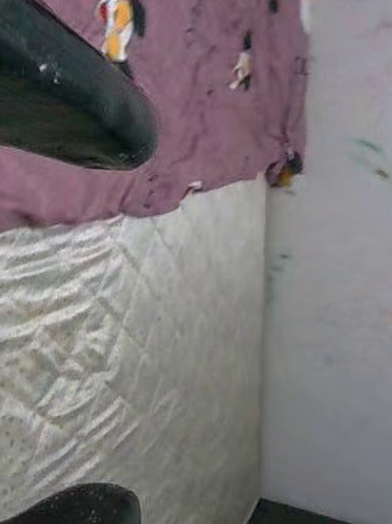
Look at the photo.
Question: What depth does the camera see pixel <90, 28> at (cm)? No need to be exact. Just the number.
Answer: 67

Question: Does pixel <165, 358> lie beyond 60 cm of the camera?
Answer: yes

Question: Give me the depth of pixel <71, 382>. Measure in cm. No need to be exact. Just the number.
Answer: 71

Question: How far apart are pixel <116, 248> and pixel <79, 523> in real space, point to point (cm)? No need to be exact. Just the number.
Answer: 72

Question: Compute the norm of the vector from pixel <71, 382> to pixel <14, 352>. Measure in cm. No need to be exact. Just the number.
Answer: 13

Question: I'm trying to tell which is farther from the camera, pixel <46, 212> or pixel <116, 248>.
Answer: pixel <116, 248>

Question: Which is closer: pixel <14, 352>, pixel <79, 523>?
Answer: pixel <79, 523>

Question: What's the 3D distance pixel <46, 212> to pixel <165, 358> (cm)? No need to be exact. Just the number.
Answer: 47

